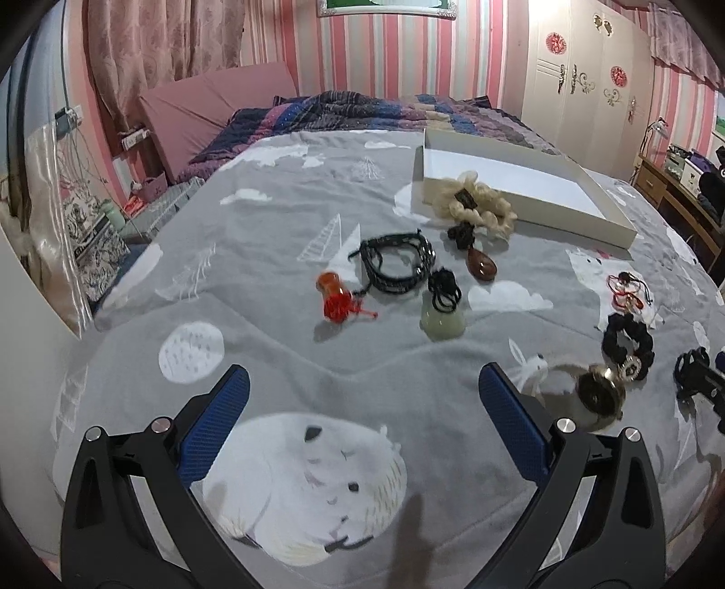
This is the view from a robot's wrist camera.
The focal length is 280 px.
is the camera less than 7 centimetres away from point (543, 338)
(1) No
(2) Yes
1
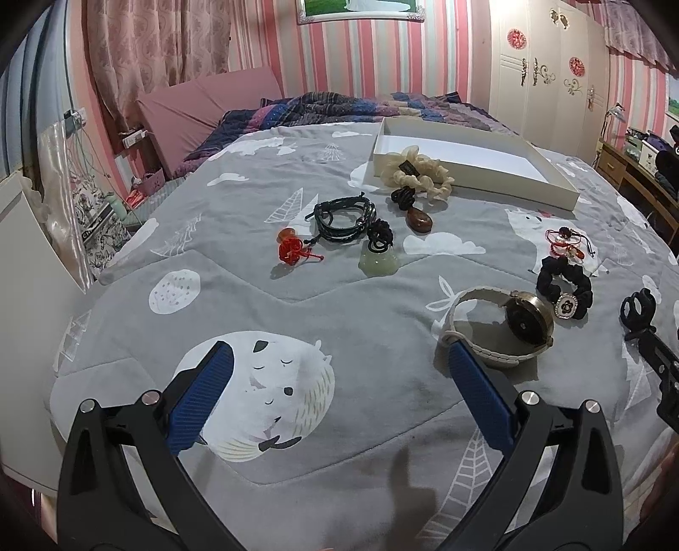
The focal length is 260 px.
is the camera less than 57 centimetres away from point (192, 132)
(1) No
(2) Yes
1
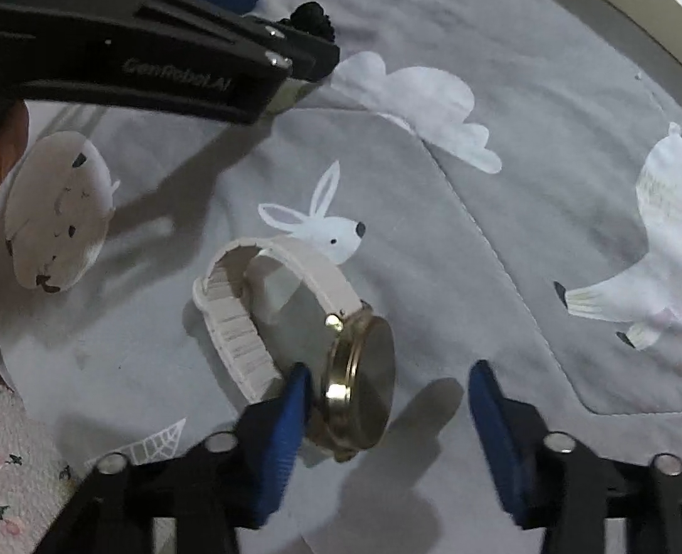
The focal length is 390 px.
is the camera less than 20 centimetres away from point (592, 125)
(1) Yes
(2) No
1
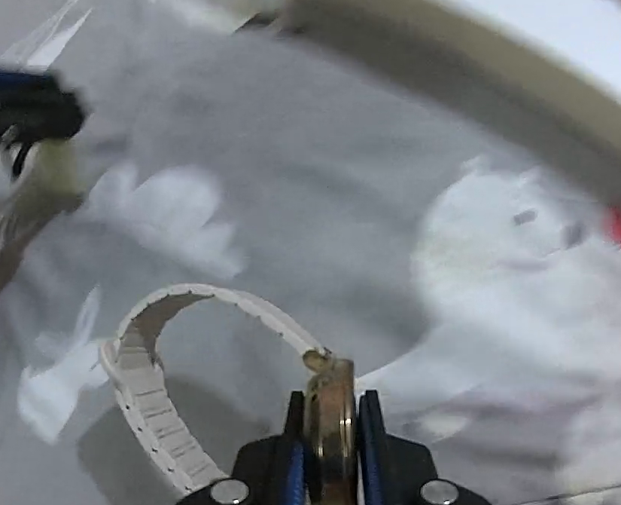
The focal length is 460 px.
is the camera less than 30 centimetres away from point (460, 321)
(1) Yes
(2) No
1
